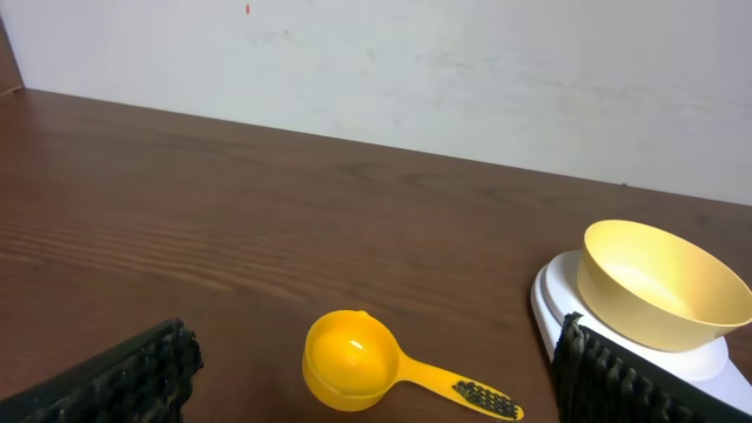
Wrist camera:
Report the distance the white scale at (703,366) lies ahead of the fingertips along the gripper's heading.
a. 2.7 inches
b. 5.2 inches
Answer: b
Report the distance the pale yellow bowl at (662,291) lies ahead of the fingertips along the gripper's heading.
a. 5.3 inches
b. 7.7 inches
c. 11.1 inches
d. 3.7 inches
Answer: b
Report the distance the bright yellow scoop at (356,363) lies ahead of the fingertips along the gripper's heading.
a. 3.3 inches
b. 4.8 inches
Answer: b
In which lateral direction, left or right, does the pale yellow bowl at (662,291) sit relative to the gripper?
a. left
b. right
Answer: b
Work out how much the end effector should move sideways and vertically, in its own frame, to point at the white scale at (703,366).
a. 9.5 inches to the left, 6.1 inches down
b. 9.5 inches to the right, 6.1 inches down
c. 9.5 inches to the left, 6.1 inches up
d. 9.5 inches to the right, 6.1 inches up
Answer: b
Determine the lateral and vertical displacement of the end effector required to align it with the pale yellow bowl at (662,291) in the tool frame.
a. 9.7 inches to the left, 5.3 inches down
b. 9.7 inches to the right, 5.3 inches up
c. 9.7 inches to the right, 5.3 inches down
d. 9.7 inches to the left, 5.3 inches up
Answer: c
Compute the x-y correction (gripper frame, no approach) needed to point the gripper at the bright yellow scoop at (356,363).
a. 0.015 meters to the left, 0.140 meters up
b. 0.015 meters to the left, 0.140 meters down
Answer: b
